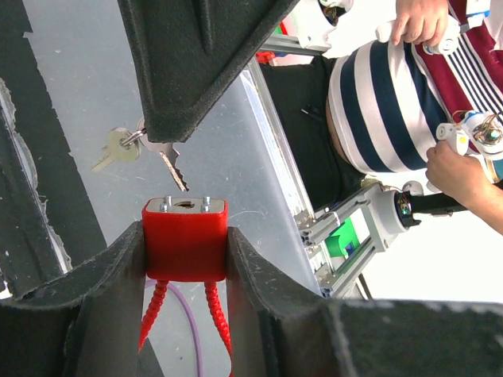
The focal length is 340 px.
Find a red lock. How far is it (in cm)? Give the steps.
Pixel: (184, 222)
Endpoints: (185, 198), (185, 281)
Apparent size = 281 - 198 = 83 px
Actual size ≈ 3.3 cm
Distance from the camera = focal length * actual size / apparent size = 340 * 3.3 / 83 = 13.5 cm
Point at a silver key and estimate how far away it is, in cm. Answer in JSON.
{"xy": [164, 148], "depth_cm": 12.7}
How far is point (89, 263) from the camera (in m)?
0.098
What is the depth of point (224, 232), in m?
0.131
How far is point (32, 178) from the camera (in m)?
0.353
